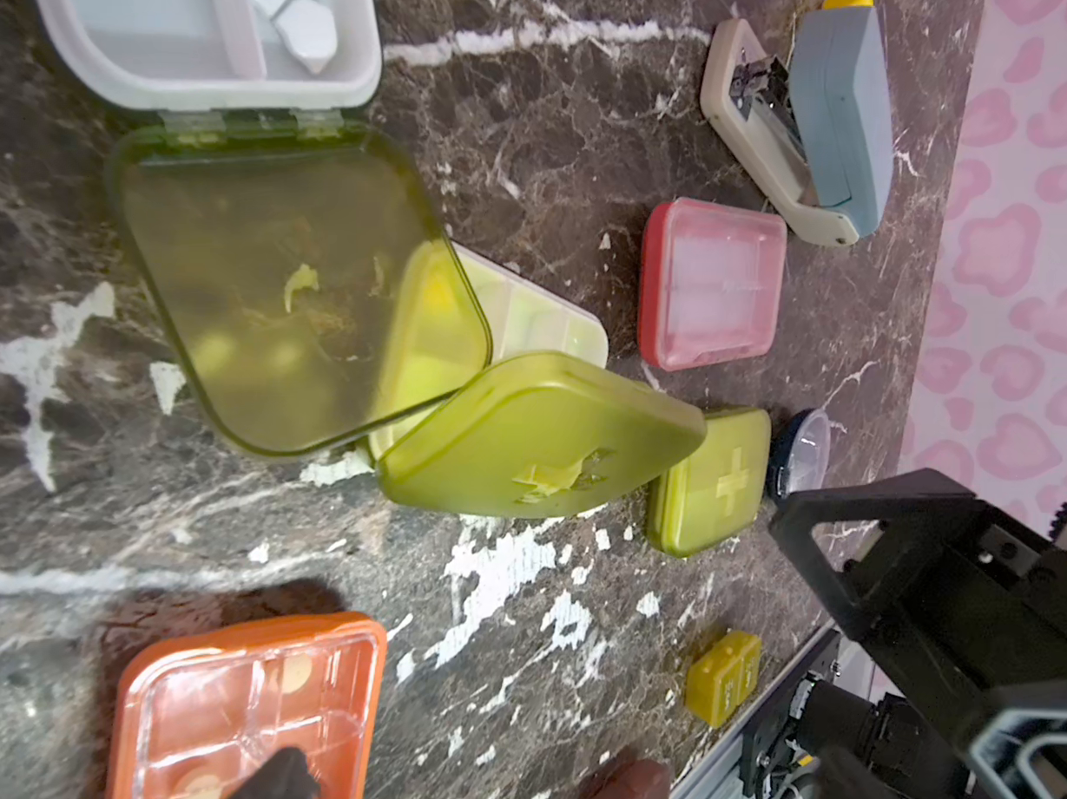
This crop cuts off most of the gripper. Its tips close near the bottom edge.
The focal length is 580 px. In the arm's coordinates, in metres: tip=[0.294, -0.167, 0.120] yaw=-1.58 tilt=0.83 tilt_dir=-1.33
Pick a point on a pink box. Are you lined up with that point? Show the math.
Pink box: at (714, 249)
Spot straight below the gripper: (278, 559)
Gap right in the image ≈ 0.189 m
Gap up in the image ≈ 0.083 m
Image right, in the arm's axes = (cos(yaw), sin(yaw)) = (cos(-1.58), sin(-1.58)) = (-0.009, -1.000)
Image up, in the arm's axes = (-sin(yaw), cos(yaw)) = (1.000, -0.009)
Move = gap right * image right + gap up * image up = 0.189 * (-0.009, -1.000) + 0.083 * (1.000, -0.009) = (0.081, -0.190) m
Goal = tip + move = (0.294, -0.167) + (0.081, -0.190) = (0.375, -0.357) m
Distance to move = sqrt(0.081^2 + (-0.190)^2) = 0.207 m
Lined up (within 0.02 m)? 0.207 >= 0.02, so no
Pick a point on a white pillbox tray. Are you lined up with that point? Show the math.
White pillbox tray: at (158, 29)
Spot straight below the gripper: (278, 559)
Gap right in the image ≈ -0.014 m
Gap up in the image ≈ 0.118 m
Image right, in the arm's axes = (cos(yaw), sin(yaw)) = (cos(-1.58), sin(-1.58)) = (-0.009, -1.000)
Image up, in the arm's axes = (-sin(yaw), cos(yaw)) = (1.000, -0.009)
Move = gap right * image right + gap up * image up = -0.014 * (-0.009, -1.000) + 0.118 * (1.000, -0.009) = (0.118, 0.013) m
Goal = tip + move = (0.294, -0.167) + (0.118, 0.013) = (0.412, -0.154) m
Distance to move = sqrt(0.118^2 + 0.013^2) = 0.119 m
Lined up (within 0.02 m)? 0.119 >= 0.02, so no
